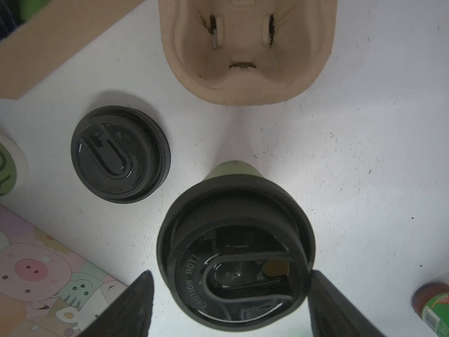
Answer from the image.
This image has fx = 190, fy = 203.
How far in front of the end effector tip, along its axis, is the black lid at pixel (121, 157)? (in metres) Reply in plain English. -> Roughly 0.098 m.
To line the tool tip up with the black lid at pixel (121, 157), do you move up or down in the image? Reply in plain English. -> Go up to aim at the black lid at pixel (121, 157).
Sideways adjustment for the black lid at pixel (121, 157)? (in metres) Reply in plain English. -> That's 0.092 m to the left.
